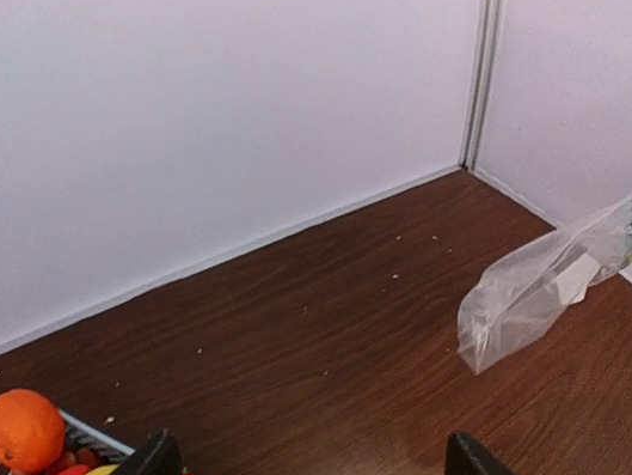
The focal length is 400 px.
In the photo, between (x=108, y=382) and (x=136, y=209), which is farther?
(x=136, y=209)

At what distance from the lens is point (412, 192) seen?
71.6cm

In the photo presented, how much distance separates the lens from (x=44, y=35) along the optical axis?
331 millimetres

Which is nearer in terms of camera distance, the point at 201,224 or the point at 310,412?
the point at 310,412

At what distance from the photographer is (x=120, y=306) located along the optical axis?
0.516m

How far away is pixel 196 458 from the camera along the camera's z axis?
0.352 metres

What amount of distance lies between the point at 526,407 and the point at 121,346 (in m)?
0.495

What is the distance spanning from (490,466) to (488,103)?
0.804 m

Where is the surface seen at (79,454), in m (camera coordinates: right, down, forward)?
(-0.229, 0.208, 0.303)

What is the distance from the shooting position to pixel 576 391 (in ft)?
1.260

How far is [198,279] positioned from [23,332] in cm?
28.6

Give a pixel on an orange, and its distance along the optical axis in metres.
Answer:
(24,428), 0.240 metres

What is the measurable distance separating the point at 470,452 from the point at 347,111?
1.899 ft

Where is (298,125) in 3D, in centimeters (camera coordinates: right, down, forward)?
(-2.6, -16.3, 56.9)

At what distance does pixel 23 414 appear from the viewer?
247 mm

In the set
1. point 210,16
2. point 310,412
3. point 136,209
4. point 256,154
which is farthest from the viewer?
point 256,154

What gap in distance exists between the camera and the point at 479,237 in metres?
0.610

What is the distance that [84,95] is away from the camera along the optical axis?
390mm
